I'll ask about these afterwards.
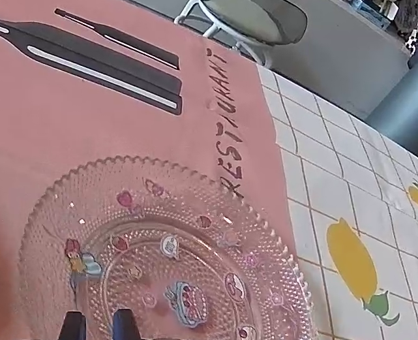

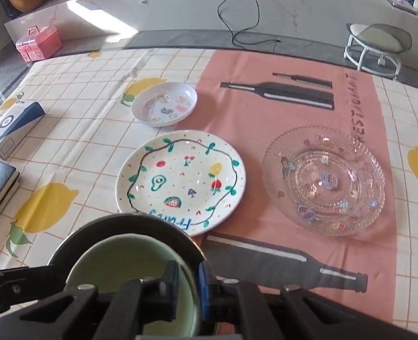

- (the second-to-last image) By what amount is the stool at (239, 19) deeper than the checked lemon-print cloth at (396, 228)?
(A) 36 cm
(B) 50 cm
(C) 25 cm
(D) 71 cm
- (D)
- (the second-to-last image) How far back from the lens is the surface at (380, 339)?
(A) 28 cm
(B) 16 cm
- (A)
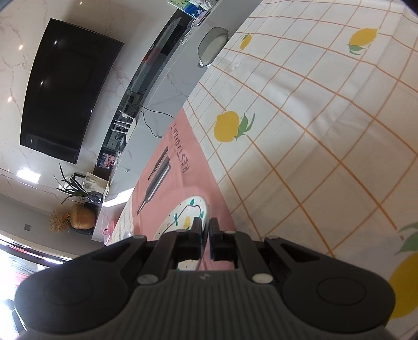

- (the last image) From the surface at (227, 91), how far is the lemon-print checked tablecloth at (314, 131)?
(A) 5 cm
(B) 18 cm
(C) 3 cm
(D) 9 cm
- (B)
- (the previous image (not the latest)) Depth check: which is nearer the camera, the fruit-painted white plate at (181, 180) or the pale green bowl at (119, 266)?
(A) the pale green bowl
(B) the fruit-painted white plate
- (A)
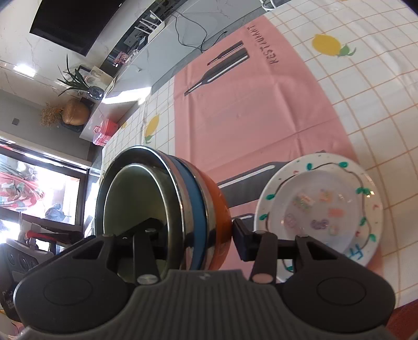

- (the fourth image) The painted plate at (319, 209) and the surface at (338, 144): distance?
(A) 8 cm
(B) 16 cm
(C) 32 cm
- (A)
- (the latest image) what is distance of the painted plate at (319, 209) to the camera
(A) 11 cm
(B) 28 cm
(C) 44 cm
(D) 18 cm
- (D)
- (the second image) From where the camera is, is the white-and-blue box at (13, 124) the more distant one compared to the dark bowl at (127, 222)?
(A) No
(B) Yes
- (B)
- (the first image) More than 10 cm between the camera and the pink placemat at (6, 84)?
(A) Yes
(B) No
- (A)
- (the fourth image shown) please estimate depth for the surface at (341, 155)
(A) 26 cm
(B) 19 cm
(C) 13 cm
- (B)
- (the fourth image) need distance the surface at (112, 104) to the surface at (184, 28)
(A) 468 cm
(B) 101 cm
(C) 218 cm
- (B)
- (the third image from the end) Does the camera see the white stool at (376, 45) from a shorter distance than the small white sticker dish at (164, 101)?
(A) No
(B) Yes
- (A)
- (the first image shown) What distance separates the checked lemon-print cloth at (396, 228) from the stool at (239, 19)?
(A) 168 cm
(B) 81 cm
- (B)
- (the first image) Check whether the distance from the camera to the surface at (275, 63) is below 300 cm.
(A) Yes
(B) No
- (A)
